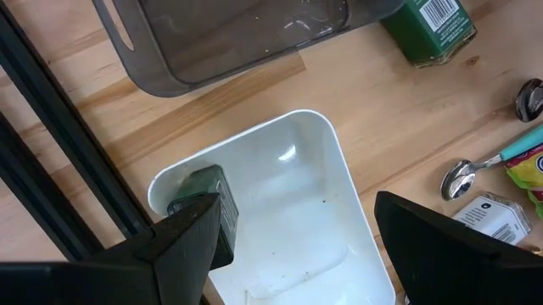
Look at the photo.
**The gripper tips — how far from the white tray near (280, 177)? Round it. Answer in a sentence.**
Measured at the fingertips, my distance to the white tray near (280, 177) is 17 centimeters.

